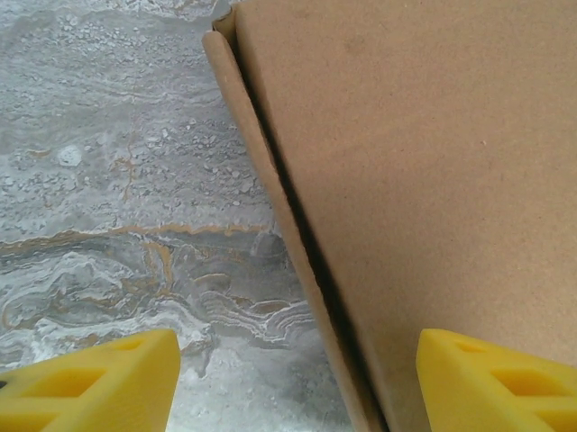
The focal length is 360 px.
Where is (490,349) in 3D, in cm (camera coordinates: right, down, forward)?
(4.3, 2.9, 7.6)

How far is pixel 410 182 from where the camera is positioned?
12.1 cm

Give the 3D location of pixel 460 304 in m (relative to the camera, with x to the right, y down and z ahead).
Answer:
(0.056, 0.029, 0.117)

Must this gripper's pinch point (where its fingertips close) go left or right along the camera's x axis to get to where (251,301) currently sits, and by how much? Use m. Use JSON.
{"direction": "left", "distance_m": 0.020}

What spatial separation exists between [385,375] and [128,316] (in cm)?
11.2

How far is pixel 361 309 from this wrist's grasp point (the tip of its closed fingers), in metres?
0.036

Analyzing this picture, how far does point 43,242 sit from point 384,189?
151 mm

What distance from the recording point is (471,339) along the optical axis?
0.081 metres

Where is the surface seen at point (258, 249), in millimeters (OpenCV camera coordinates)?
(-16, 15, 161)

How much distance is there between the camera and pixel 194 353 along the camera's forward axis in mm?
157

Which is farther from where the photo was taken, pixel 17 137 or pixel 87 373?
pixel 17 137

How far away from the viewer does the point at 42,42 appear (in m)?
0.166

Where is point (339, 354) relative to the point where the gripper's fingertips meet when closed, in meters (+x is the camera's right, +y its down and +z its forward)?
(0.015, 0.015, 0.035)

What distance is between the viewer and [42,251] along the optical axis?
158mm

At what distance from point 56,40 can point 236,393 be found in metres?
0.185

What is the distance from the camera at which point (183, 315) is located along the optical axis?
158mm

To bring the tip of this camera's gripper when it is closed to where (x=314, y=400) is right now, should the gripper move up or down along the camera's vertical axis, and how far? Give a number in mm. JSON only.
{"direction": "down", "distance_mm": 47}

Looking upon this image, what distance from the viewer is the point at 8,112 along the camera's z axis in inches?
6.40

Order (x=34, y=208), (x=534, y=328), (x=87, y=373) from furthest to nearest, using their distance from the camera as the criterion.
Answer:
(x=34, y=208)
(x=534, y=328)
(x=87, y=373)

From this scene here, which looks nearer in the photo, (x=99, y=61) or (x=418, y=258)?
(x=418, y=258)

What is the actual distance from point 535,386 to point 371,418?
2.93 inches

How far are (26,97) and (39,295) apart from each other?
0.092 m

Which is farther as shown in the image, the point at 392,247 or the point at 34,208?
the point at 34,208

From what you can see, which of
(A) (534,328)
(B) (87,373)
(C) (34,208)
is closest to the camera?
(B) (87,373)

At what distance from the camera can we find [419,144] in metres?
0.122

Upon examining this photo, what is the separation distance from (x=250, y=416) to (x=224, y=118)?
5.34 inches

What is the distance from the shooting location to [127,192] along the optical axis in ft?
0.530
